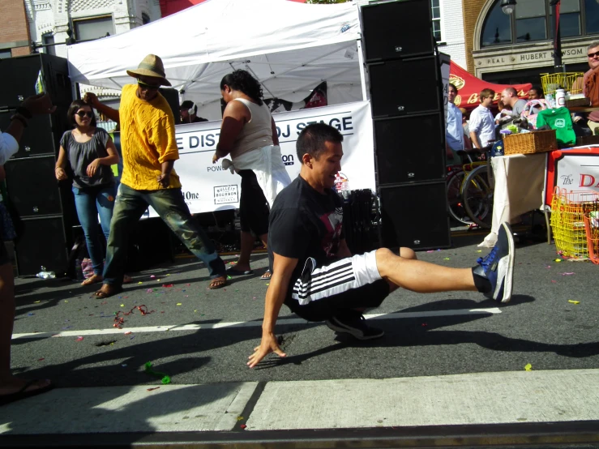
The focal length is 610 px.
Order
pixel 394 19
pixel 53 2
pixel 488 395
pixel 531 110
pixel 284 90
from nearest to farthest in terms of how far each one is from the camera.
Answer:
pixel 488 395
pixel 394 19
pixel 531 110
pixel 284 90
pixel 53 2

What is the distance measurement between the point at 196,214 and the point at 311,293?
5.52 m

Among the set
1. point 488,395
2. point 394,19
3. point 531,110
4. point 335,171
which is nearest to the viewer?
point 488,395

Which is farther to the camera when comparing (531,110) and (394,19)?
(531,110)

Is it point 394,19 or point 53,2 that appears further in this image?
point 53,2

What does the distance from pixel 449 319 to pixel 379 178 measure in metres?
2.91

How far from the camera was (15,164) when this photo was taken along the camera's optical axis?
280 inches

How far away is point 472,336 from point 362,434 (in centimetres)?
145

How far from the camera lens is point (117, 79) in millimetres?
9898

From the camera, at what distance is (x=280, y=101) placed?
12.2m

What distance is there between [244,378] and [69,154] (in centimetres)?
410

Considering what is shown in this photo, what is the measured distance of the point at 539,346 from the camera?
3.53 meters

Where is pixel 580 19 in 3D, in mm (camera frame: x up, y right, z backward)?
(7659, 10525, -22719)

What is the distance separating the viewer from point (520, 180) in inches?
264

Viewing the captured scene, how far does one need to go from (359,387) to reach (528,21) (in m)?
23.1

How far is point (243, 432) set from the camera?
2730mm

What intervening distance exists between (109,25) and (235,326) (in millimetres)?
23092

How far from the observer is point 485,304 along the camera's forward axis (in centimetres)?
450

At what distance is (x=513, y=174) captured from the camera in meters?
6.67

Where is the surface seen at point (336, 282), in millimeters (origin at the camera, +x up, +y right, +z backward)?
(-311, 200, -3258)

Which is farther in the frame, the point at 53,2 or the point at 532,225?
the point at 53,2

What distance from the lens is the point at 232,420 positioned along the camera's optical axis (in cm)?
287

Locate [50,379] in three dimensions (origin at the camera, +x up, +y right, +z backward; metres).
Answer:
(-0.93, -1.50, -3.65)
